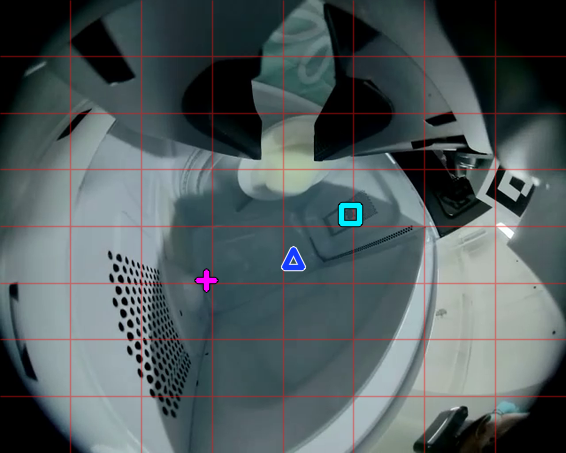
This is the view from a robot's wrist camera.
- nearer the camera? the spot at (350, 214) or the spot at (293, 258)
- the spot at (350, 214)
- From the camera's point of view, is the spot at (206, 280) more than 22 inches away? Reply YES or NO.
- NO
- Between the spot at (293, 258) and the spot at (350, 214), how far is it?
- 6.8 inches
